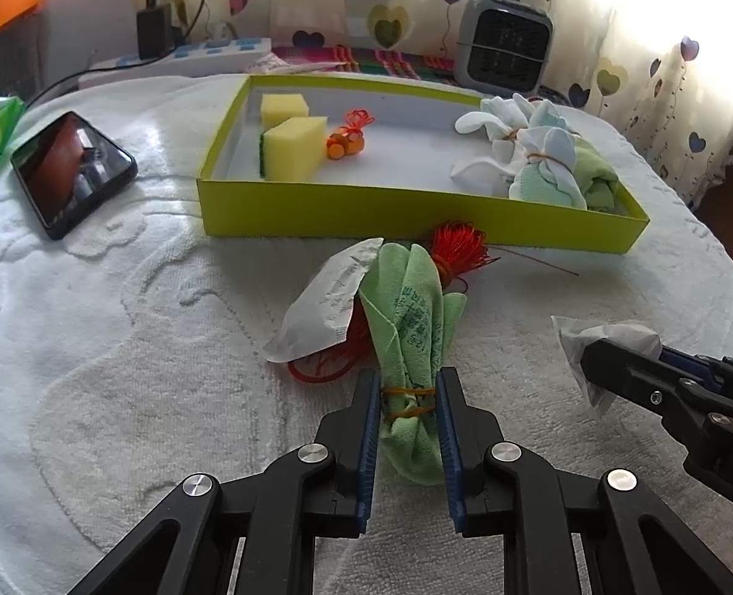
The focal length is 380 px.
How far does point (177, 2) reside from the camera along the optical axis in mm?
346

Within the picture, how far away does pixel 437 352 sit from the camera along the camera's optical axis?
0.128 m

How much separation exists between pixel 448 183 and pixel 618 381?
163mm

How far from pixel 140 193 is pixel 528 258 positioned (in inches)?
9.53

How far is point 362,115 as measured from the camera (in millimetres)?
231

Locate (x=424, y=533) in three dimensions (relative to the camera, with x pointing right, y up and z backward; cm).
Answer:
(1.8, -8.2, -11.3)

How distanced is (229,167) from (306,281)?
0.100m

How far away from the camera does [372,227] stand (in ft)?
0.615

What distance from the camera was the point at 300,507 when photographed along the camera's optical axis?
2.61 inches

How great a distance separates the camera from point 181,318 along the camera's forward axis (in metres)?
0.156

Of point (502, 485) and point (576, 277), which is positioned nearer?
point (502, 485)

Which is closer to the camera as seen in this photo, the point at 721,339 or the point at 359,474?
the point at 359,474

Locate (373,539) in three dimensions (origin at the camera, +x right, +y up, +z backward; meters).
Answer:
(0.000, -0.082, -0.110)

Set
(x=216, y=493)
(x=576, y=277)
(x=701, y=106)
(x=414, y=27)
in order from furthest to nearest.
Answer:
(x=701, y=106) > (x=414, y=27) > (x=576, y=277) > (x=216, y=493)

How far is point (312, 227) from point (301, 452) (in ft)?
0.405

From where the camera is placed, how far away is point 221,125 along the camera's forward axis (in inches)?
7.39

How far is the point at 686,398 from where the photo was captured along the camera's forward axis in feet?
0.283

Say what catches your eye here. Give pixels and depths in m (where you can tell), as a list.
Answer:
- grey heater [504, 42]: 0.353 m
- phone [74, 171]
- yellow-green tray [406, 218]: 0.184 m
- orange rubber band [424, 392]
- flat white packet [326, 307]: 0.129 m
